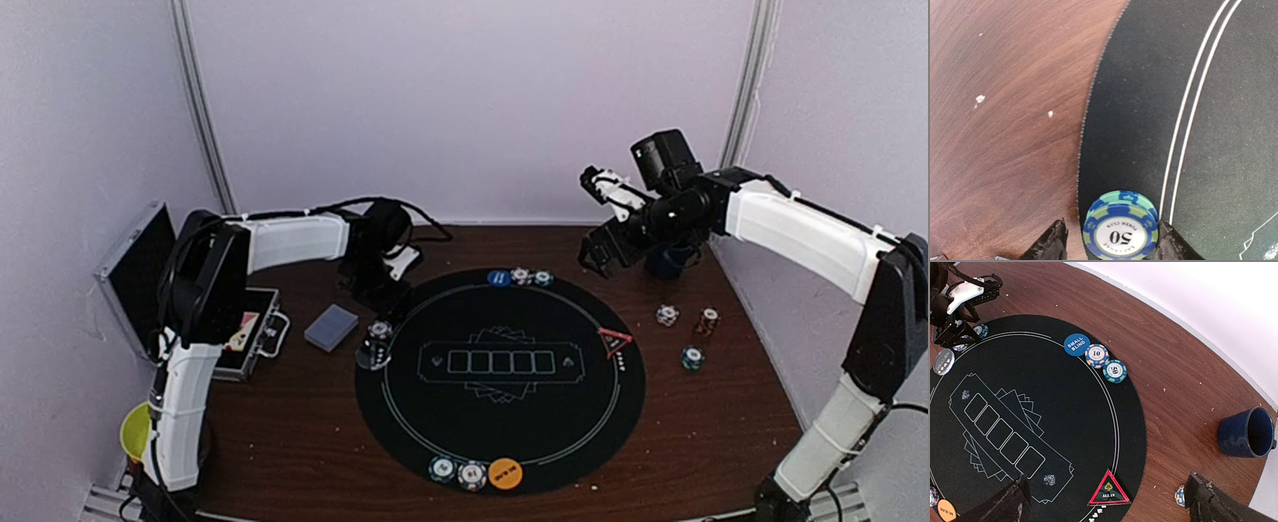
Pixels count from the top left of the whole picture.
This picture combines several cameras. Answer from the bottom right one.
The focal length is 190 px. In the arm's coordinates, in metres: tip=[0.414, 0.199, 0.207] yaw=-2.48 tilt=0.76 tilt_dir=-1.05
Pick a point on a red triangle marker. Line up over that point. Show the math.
Red triangle marker: at (1108, 489)
Going straight down, the gripper lands at: (1094, 466)
Error right in the image ≈ 0.023 m
Error up in the image ≈ -0.038 m
Image right, in the arm's axes = (cos(yaw), sin(yaw)) = (cos(-2.48), sin(-2.48)) = (-0.789, -0.614)
Image up, in the arm's axes = (-sin(yaw), cos(yaw)) = (0.614, -0.789)
Move = error right × image right + error up × image up = 0.023 × (-0.789, -0.614) + (-0.038) × (0.614, -0.789) = (-0.041, 0.016) m
Target = tip + move = (0.414, 0.199) + (-0.041, 0.016) = (0.373, 0.215) m
Length of the move = √((-0.041)² + 0.016²) = 0.044 m
Lined up before the move (within 0.02 m)? 0.044 ≥ 0.02, so no
